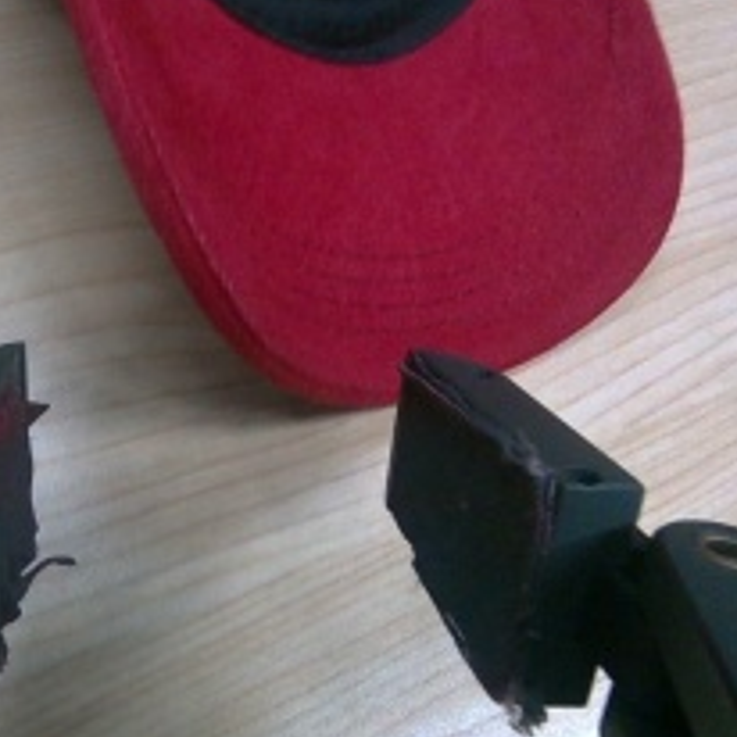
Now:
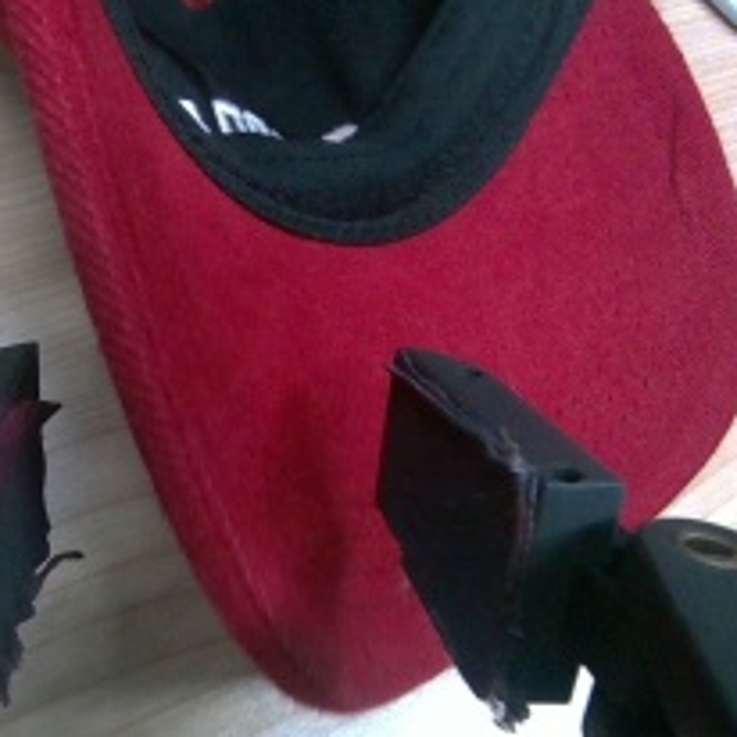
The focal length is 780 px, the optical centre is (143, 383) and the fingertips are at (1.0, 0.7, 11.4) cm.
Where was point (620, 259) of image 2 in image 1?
[559, 110]
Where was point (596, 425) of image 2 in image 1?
[528, 243]
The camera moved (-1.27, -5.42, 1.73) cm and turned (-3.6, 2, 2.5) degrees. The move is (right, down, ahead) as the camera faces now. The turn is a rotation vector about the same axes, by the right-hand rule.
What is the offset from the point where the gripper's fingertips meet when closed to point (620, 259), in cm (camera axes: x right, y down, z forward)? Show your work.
In image 1: (559, 110)
Lens distortion: small
Corrected for the turn = (559, 110) rotated by (3.6, -2, -2.5) degrees = (521, 41)
Shift in y = 41 - 259 = -218 px
Pixels from centre = 41 - 383 = -342 px
Depth = (focal length * move down - pixels from centre * move ahead) / shift = (780 * (-5.42) - (-342) * 1.73) / (-218) = (-4227.6 - (-591.66)) / (-218) = -3635.94 / (-218) = 16.7 cm
Right of the camera = (x - centre x) * depth / focal length = (620 - 143) * 16.7 / 780 = 10.2 cm
Down from the camera = (y - centre y) * depth / focal length = (259 - 383) * 16.7 / 780 = -2.7 cm
Offset = (right, down, depth) - fingertips = (10.2, -2.7, 16.7) - (1.0, 0.7, 11.4) = (9.2, -3.4, 5.3) cm
Between the fingers? no
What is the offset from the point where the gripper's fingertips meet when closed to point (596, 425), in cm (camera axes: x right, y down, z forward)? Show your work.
In image 1: (528, 243)
Lens distortion: small
Corrected for the turn = (528, 243) rotated by (3.6, -2, -2.5) degrees = (492, 178)
Shift in y = 178 - 425 = -247 px
Pixels from centre = 178 - 383 = -205 px
Depth = (focal length * move down - pixels from centre * move ahead) / shift = (780 * (-5.42) - (-205) * 1.73) / (-247) = (-4227.6 - (-354.65)) / (-247) = -3872.95 / (-247) = 15.7 cm
Right of the camera = (x - centre x) * depth / focal length = (596 - 143) * 15.7 / 780 = 9.1 cm
Down from the camera = (y - centre y) * depth / focal length = (425 - 383) * 15.7 / 780 = 0.8 cm
Offset = (right, down, depth) - fingertips = (9.1, 0.8, 15.7) - (1.0, 0.7, 11.4) = (8.1, 0.1, 4.3) cm
Between the fingers? no
